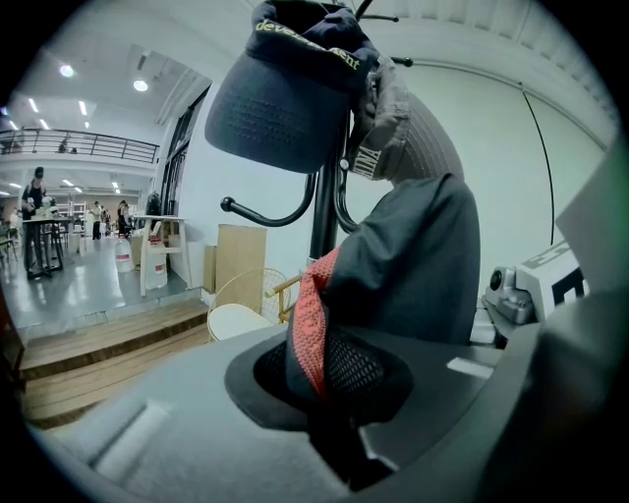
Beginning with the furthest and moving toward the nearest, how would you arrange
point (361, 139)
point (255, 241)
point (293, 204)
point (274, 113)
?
point (255, 241) > point (293, 204) > point (361, 139) > point (274, 113)

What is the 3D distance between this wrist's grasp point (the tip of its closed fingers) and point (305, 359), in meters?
0.042

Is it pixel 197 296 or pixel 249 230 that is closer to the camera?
pixel 249 230

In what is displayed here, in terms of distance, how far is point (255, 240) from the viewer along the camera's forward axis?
1.066m

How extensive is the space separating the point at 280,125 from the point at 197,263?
177.0cm

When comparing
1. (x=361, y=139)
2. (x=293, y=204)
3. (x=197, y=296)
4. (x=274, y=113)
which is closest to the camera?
(x=274, y=113)

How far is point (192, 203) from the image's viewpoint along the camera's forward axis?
1498 millimetres

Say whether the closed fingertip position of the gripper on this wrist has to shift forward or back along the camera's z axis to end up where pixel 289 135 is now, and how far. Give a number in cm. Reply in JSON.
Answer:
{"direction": "back", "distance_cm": 2.0}

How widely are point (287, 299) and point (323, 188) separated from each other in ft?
1.907

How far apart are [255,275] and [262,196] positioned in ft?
1.940

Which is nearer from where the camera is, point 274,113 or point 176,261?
point 274,113

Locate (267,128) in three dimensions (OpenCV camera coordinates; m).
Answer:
(-0.031, -0.082, 0.082)

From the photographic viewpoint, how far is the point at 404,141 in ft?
0.374

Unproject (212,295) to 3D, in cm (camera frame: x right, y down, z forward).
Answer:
(-102.1, 47.7, 129.4)

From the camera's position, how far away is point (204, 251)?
1366 millimetres

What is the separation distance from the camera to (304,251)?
89.7cm

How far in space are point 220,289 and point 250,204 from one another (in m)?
0.848

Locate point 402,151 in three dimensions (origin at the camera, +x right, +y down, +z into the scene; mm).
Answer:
(90, -98, 121)

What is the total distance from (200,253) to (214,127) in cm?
172.0

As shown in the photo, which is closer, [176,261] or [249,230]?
[249,230]

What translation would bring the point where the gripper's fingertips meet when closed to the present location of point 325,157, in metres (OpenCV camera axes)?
(0.004, -0.143, 0.024)

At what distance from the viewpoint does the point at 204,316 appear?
3.637 feet

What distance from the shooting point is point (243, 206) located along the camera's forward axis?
0.605ft

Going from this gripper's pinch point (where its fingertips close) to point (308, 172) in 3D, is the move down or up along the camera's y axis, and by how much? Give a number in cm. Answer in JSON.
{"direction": "up", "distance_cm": 12.0}

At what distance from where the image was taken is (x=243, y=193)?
110.7 cm

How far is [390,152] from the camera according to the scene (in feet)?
0.419

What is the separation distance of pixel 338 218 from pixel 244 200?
1.175 m
